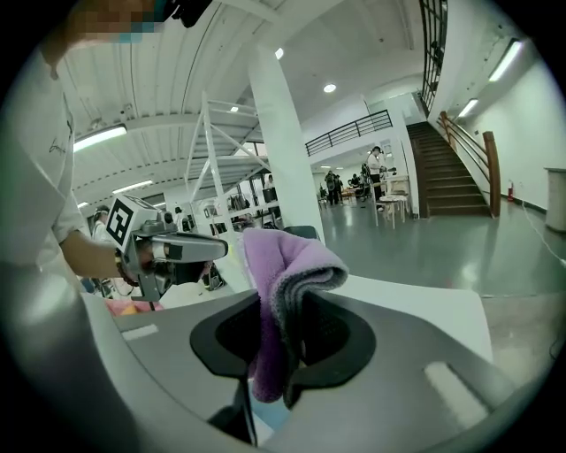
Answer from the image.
greater camera distance (the spot at pixel 317,149, the spot at pixel 392,305): the spot at pixel 317,149
direct distance the spot at pixel 317,149–the spot at pixel 355,199: 10.2 ft
viewer distance to the spot at pixel 321,121: 16.0 ft
closest to lens, the spot at pixel 339,240 or the spot at pixel 391,127: the spot at pixel 339,240
which nearer the spot at pixel 306,126 vs the spot at pixel 355,199: the spot at pixel 355,199
